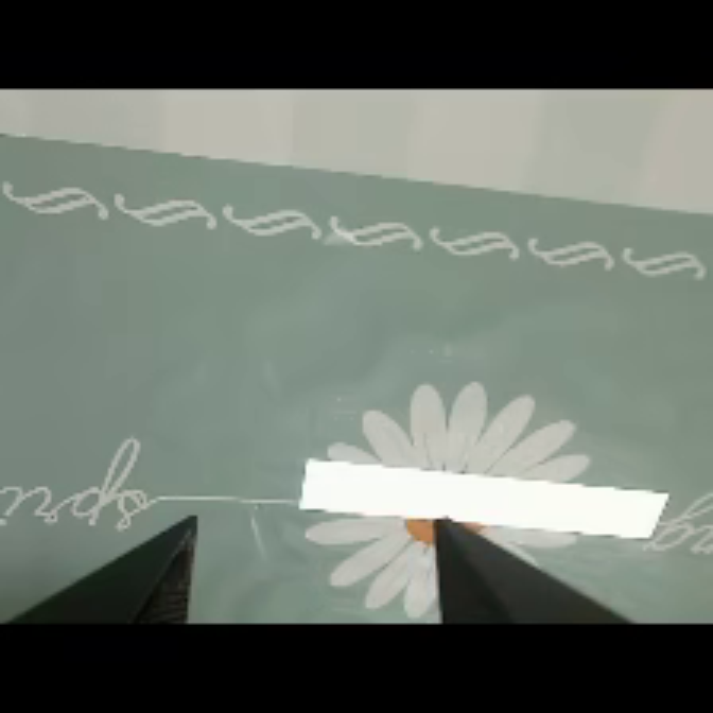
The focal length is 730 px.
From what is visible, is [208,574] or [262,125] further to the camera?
[208,574]

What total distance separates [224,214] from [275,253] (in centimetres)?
2.2

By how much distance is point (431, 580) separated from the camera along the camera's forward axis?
33.6 centimetres

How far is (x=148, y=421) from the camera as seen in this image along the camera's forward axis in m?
0.28

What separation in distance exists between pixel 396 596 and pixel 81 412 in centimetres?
16.7

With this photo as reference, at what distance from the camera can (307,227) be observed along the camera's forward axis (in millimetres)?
249

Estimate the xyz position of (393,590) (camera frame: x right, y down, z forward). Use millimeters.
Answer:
(39, 89, 337)

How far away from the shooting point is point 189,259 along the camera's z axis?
249mm

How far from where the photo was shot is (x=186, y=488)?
29.5 centimetres

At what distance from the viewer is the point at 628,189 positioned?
25.4 centimetres

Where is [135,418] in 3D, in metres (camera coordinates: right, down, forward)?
(-0.066, 0.008, 0.276)

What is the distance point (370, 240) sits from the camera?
0.25 m

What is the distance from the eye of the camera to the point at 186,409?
27.7 cm

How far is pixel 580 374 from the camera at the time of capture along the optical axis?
0.948ft

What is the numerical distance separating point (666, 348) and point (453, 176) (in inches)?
4.54

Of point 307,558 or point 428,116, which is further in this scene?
point 307,558

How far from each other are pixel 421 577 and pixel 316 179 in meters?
0.19

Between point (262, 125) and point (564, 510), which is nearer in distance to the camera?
point (262, 125)

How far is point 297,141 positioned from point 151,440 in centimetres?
12.4

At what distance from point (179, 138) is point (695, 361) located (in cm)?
21.5

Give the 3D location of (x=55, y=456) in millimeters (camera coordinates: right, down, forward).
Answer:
(-97, 23, 279)
